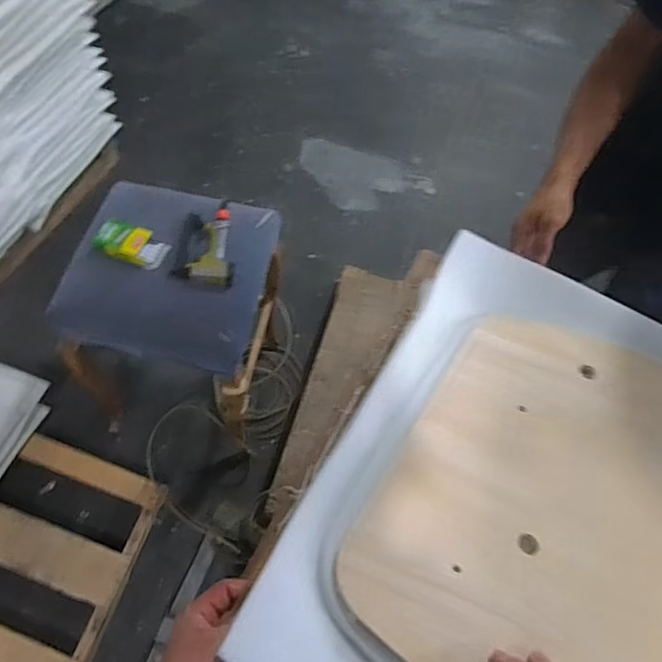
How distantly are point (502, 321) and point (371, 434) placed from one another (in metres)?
0.210

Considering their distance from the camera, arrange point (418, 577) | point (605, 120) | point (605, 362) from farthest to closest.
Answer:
point (605, 120) > point (605, 362) > point (418, 577)

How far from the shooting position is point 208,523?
1533mm

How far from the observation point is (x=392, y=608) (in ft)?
1.605

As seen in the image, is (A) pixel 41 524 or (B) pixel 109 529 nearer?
(A) pixel 41 524

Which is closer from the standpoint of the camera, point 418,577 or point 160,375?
point 418,577

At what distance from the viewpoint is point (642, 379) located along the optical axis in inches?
25.00

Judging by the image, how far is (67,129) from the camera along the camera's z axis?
181.2cm

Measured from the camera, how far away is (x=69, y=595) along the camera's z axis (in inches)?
54.17

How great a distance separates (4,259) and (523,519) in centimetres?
190.4

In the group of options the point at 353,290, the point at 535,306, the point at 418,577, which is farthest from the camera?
the point at 353,290

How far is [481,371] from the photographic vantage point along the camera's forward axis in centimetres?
61.4

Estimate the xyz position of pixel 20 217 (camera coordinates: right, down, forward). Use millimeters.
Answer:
(-1114, -410, 1758)

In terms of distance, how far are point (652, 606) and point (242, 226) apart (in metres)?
1.005

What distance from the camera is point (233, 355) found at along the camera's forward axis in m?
1.180

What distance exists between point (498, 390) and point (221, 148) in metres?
2.112

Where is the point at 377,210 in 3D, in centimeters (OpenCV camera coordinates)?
(18.6, -52.5, 228.6)

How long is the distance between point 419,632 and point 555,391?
29.9cm

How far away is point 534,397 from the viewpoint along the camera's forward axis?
24.12 inches

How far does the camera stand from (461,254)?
0.709m

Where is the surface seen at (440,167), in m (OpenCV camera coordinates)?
(0.529, -0.826, 2.678)

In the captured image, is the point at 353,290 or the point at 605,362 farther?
the point at 353,290

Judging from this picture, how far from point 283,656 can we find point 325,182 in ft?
7.167
